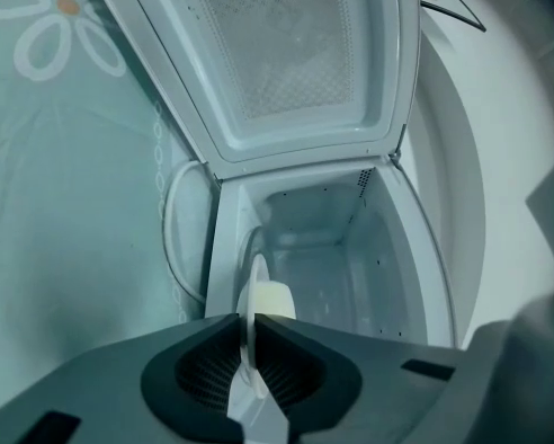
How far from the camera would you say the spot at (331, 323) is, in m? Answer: 0.351 m
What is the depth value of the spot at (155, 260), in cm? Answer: 12.4 cm
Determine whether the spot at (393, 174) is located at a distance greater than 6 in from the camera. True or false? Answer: true
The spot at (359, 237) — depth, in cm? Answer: 31.8 cm
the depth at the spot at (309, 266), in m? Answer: 0.424 m
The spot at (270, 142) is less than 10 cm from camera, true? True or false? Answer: false
